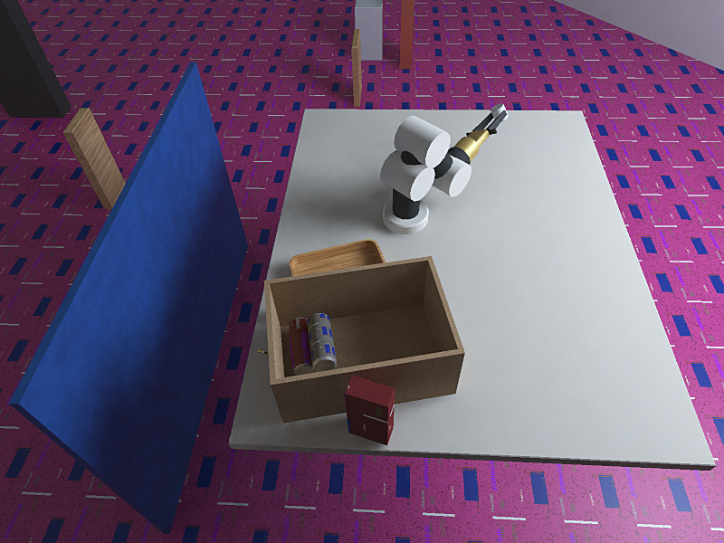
how far the box at (x=369, y=409) from the can at (x=321, y=342)
[cm] Roughly is fine.
=> 22
At what distance from the camera does the box at (x=369, y=409) appear? [cm] Roughly is fine.
=> 98
Distance, the point at (x=307, y=295) to the point at (x=570, y=252)? [cm] Roughly is fine.
=> 73
